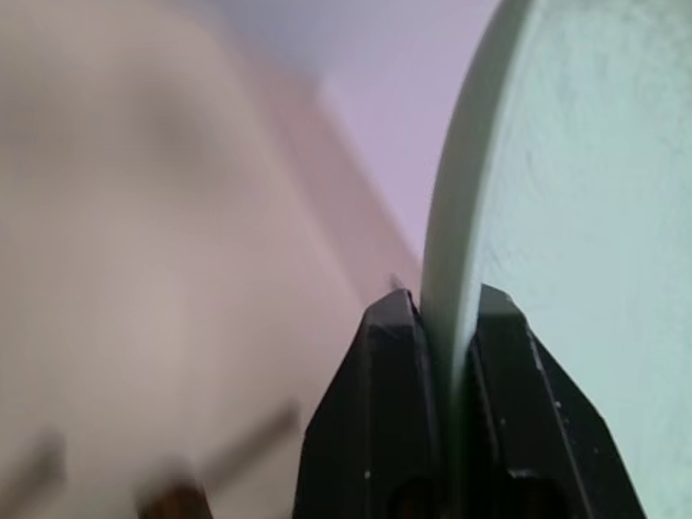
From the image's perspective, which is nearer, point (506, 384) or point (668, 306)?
point (506, 384)

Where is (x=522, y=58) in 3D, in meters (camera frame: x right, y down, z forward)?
(0.025, -0.029, 0.079)

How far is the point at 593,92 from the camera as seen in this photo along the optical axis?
0.449 ft

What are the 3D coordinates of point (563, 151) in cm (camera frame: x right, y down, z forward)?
(5.2, -2.6, 13.2)

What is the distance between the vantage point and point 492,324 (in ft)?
0.251

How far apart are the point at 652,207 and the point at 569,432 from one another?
12.2 cm

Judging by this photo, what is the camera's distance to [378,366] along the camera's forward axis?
0.068 m

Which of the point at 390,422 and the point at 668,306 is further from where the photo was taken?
the point at 668,306

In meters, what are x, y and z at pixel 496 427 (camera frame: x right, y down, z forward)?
(0.017, 0.019, 0.063)

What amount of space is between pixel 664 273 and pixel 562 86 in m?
0.076

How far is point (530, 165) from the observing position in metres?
0.123

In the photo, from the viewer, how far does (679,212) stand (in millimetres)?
172

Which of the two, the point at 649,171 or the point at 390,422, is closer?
the point at 390,422

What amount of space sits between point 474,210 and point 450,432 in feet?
0.095

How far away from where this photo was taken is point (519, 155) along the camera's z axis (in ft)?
0.392

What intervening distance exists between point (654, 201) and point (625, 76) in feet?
0.130

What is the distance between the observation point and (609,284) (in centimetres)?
14.8

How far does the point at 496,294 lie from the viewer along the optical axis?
8.3 centimetres

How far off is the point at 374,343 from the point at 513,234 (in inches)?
2.41

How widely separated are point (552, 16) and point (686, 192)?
0.291ft

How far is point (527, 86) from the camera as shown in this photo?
0.119m
